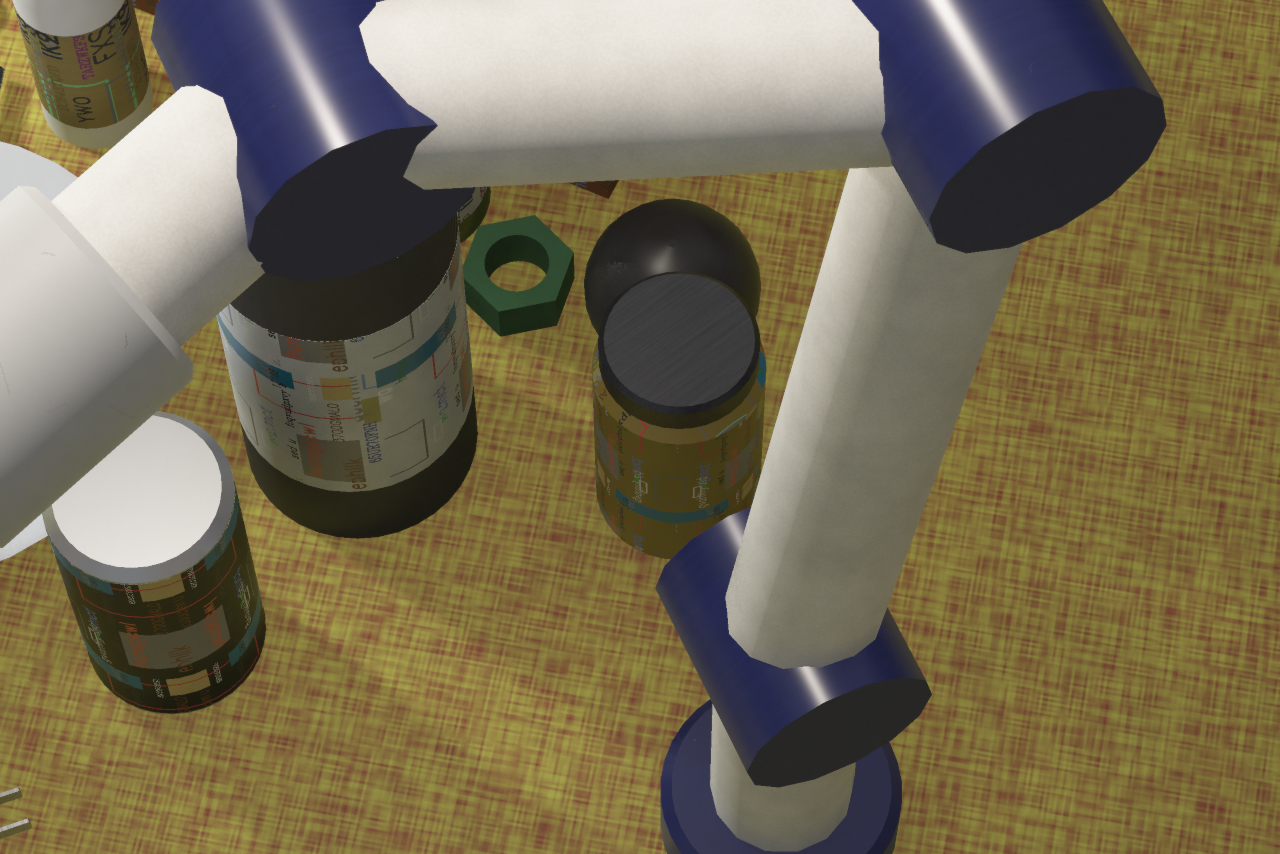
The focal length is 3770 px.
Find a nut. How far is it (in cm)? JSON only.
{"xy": [513, 248], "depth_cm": 145.3}
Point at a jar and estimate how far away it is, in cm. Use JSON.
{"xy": [676, 410], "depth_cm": 129.7}
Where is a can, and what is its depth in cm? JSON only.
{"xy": [161, 569], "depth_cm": 127.0}
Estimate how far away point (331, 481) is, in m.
1.37
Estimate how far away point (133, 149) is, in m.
0.96
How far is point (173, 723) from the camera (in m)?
1.37
